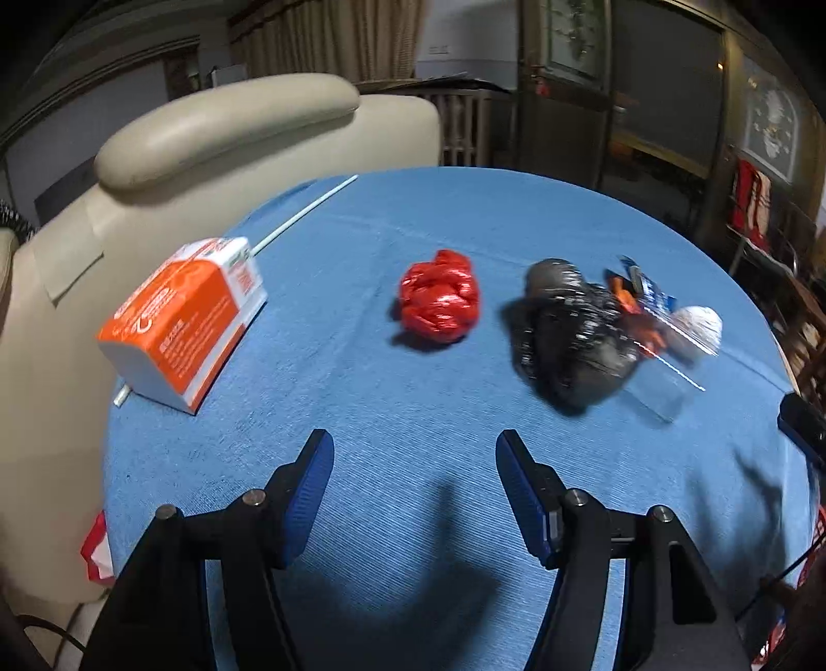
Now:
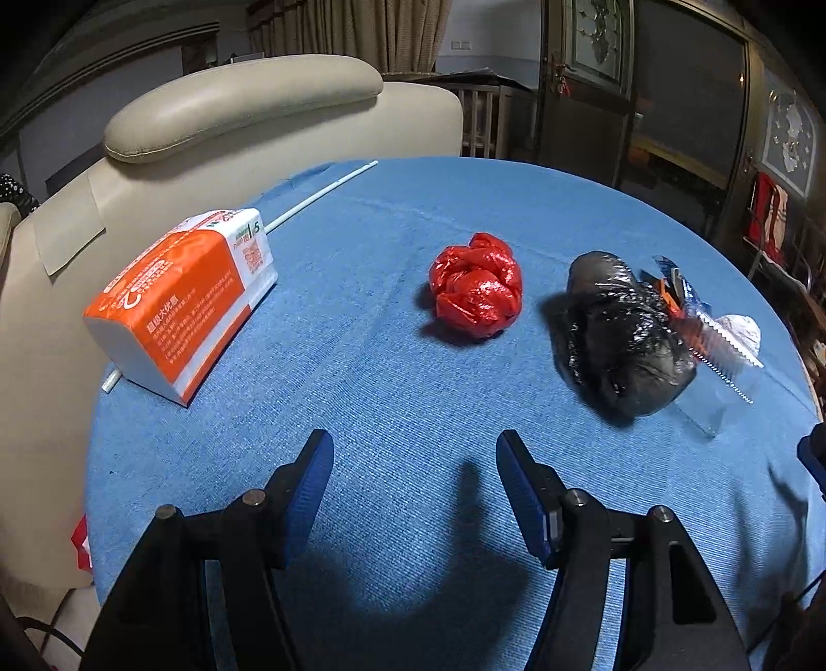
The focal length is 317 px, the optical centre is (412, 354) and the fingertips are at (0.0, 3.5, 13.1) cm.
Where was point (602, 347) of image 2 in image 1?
[551, 346]
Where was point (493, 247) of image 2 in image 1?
[453, 263]
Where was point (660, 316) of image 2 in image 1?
[610, 314]
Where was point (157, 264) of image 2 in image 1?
[162, 292]
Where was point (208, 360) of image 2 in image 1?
[211, 374]
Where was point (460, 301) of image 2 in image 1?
[423, 313]
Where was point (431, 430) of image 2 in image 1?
[401, 423]
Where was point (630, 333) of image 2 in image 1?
[575, 332]
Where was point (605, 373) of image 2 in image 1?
[555, 368]
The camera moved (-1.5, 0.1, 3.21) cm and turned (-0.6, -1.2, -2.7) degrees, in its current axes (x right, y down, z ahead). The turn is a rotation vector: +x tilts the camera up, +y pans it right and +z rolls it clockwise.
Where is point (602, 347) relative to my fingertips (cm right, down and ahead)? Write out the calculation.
Same point in image 1: (551, 346)
Lens distortion: too large to triangulate
Depth by eye ≈ 15.9 cm
Right of the camera ≈ 11.0 cm
Down from the camera ≈ -0.4 cm
Offset = (right, down, depth) - fingertips = (11.0, -0.4, 15.9) - (0.0, 3.5, 13.1) = (11.0, -3.9, 2.8) cm
Between the fingers? no
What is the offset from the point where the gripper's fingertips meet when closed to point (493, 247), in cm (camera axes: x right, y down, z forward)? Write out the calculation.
Same point in image 1: (453, 263)
Lens distortion: too large to triangulate
Depth by eye ≈ 19.5 cm
Right of the camera ≈ 5.3 cm
Down from the camera ≈ -7.0 cm
Offset = (right, down, depth) - fingertips = (5.3, -7.0, 19.5) - (0.0, 3.5, 13.1) = (5.3, -10.5, 6.4) cm
Between the fingers? no
